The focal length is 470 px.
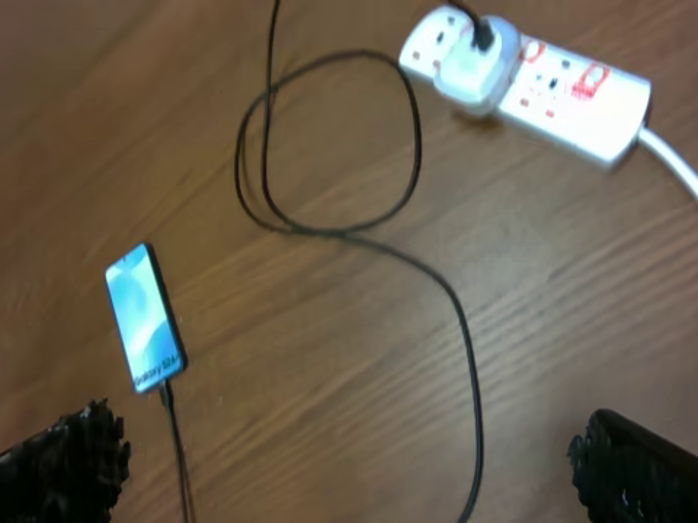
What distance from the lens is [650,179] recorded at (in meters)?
0.344

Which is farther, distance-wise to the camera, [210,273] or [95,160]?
[95,160]

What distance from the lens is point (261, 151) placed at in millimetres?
503

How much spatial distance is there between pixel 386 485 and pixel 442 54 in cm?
37.0

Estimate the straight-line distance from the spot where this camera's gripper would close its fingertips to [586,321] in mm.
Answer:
309

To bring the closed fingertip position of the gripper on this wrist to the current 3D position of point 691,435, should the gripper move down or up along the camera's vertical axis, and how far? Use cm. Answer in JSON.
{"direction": "down", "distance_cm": 8.3}

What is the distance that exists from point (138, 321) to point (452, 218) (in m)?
0.366

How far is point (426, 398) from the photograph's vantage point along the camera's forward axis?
0.391m

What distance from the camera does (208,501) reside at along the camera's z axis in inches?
18.37

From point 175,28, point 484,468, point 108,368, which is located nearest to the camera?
point 484,468

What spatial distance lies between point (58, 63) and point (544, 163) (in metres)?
0.690

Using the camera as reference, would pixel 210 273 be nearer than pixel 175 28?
Yes

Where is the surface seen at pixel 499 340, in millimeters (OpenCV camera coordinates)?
(120, 63, 373)

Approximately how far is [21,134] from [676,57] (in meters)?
0.817

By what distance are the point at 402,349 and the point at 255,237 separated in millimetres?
193

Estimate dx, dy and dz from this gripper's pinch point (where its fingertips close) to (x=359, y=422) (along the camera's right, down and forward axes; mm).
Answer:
(8, 106, 318)

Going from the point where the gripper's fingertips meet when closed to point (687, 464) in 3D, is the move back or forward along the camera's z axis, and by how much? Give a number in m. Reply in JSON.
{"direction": "back", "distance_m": 0.027}

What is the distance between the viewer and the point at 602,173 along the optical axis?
359mm

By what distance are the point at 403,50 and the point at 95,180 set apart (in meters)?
0.433

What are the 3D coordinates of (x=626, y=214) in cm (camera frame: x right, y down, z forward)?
(20.8, -3.5, 34.8)

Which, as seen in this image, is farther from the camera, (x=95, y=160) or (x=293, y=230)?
(x=95, y=160)

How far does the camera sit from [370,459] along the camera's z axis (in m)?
0.404

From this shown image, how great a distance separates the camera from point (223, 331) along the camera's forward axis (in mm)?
489

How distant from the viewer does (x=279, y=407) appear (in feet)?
1.472

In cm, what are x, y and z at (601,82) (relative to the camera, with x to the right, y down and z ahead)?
(18.7, -13.3, 34.4)

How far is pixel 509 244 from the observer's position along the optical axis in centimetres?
38.0

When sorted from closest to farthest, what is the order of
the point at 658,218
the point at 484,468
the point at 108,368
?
1. the point at 658,218
2. the point at 484,468
3. the point at 108,368
